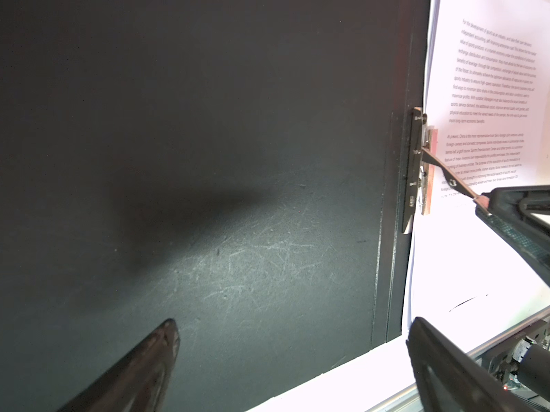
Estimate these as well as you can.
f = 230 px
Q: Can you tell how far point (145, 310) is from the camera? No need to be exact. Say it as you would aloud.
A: one hundred thirty millimetres
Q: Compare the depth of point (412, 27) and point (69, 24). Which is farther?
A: point (412, 27)
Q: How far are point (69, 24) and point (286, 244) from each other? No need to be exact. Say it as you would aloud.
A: one hundred forty-one millimetres
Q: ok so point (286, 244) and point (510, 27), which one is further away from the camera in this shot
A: point (510, 27)
